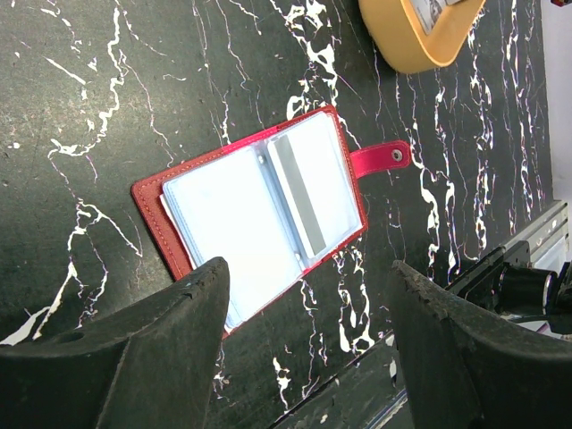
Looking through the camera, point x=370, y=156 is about 11.9 inches away.
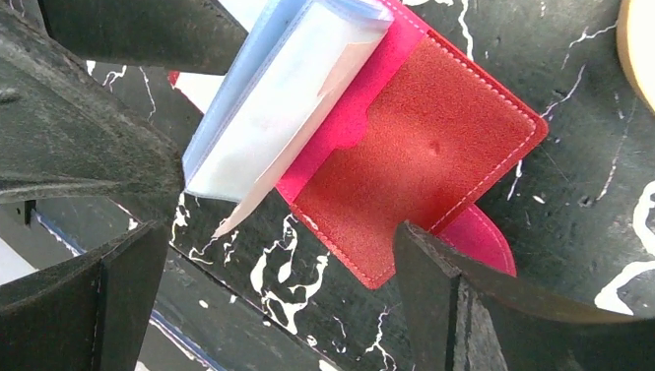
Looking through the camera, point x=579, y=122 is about 6.1 inches away.
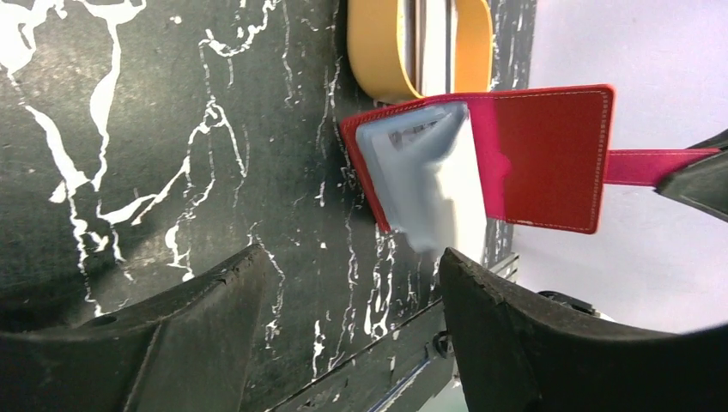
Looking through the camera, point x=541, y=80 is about 28.6 inches away.
